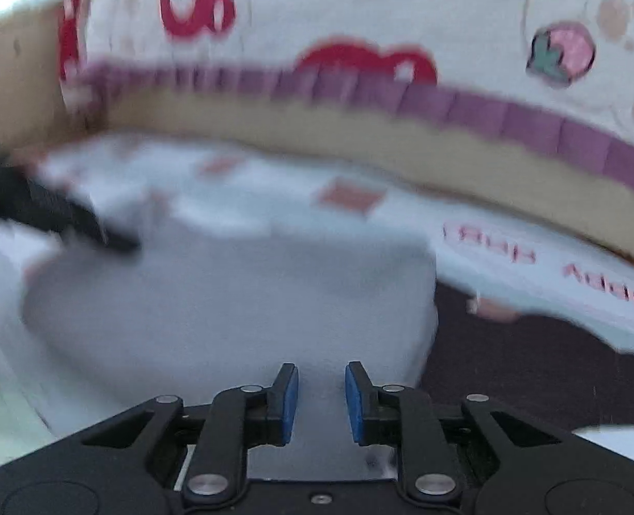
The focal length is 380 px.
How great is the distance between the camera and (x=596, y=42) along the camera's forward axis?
0.263 metres

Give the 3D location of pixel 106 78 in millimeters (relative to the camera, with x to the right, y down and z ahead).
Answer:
(-391, -343, 590)

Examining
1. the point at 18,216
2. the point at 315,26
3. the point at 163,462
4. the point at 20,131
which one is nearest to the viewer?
the point at 163,462

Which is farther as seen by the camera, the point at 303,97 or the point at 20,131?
the point at 20,131

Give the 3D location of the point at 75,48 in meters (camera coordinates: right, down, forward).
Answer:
(-0.554, -0.495, 0.666)

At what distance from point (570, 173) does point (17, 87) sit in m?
1.099

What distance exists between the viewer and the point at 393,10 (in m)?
0.368

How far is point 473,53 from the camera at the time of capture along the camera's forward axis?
13.66 inches

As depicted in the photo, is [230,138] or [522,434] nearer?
[522,434]

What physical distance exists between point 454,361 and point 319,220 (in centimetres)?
20.9

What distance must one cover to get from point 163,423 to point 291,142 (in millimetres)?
515

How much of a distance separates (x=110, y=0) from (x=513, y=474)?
86.1cm

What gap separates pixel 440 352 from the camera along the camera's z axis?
0.798ft

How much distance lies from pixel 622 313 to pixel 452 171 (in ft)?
0.825

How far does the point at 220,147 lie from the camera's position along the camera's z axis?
60.3cm

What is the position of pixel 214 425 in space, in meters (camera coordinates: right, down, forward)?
(-0.022, 0.035, 0.075)

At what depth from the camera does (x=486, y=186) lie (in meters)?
0.415

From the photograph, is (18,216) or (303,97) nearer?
(18,216)

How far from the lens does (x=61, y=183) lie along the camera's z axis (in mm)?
550

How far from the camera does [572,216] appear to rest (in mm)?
365

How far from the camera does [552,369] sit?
22.5 centimetres

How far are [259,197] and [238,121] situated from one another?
0.211 m

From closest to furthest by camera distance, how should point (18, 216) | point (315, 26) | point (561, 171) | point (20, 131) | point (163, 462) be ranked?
point (163, 462)
point (18, 216)
point (561, 171)
point (315, 26)
point (20, 131)
